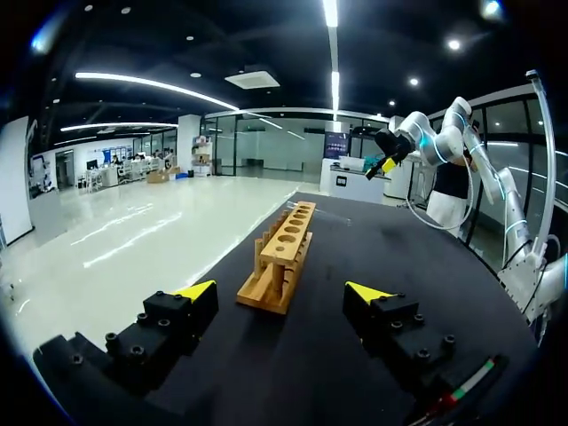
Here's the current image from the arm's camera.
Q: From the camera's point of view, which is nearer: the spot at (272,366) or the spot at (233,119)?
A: the spot at (272,366)
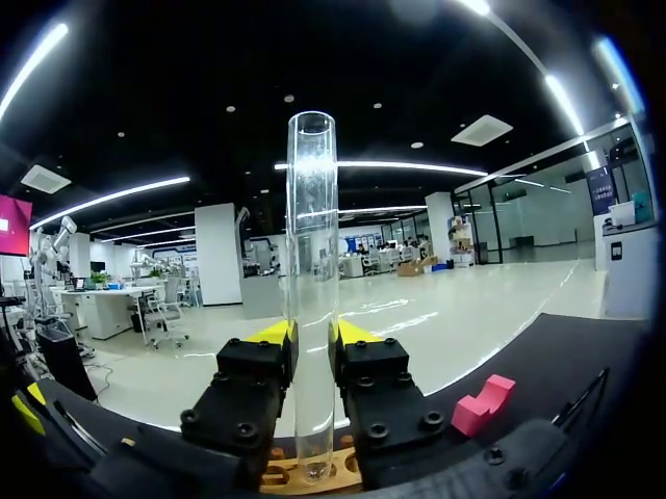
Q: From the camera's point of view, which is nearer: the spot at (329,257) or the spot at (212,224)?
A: the spot at (329,257)
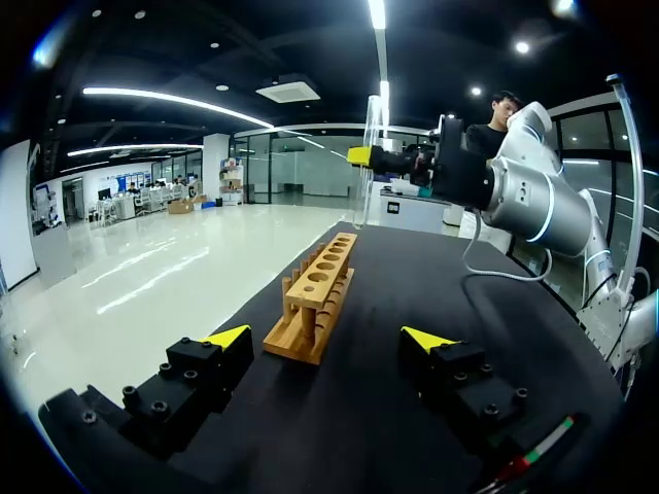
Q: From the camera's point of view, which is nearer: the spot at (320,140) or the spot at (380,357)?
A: the spot at (380,357)
